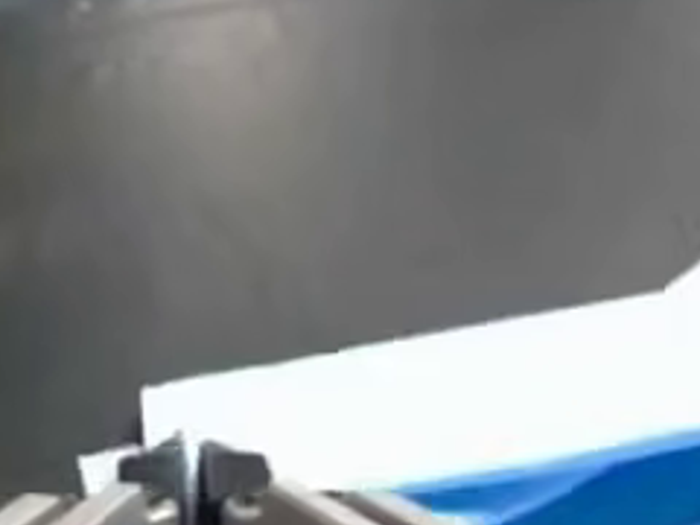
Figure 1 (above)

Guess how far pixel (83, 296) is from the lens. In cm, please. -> Approximately 33.9 centimetres.
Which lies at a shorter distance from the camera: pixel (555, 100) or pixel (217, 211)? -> Pixel (217, 211) is nearer the lens.
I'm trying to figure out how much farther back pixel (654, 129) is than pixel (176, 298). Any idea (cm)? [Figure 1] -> Roughly 8.7 centimetres.
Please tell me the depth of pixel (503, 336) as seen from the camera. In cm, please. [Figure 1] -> Pixel (503, 336) sits about 32.4 centimetres away.
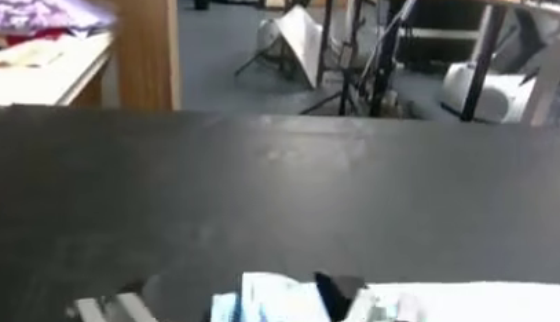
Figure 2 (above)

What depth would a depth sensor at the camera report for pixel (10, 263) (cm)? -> About 26.4 centimetres.
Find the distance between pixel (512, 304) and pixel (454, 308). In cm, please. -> They're about 3.3 centimetres apart.
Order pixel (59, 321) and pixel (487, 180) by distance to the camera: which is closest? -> Pixel (59, 321), it seems.
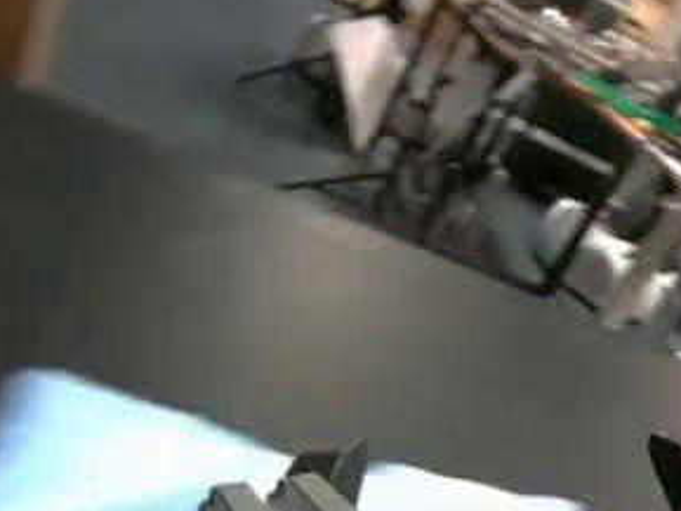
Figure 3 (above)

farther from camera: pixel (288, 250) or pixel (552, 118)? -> Pixel (552, 118) lies farther out.
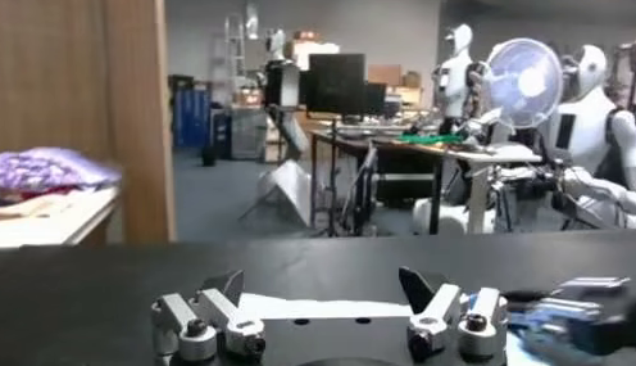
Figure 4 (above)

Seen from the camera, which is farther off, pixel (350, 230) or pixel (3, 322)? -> pixel (350, 230)
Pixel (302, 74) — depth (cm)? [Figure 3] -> Somewhere near 370.0 centimetres.
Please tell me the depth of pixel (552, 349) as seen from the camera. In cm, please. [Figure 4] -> Somewhere near 38.6 centimetres.
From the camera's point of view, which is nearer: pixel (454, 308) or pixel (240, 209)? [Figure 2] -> Going with pixel (454, 308).
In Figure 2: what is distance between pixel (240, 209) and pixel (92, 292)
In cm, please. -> Estimated: 13.0 centimetres.
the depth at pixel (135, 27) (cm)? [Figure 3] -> 333.0 centimetres.
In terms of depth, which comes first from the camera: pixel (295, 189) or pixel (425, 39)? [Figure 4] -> Pixel (295, 189) is the nearer one.
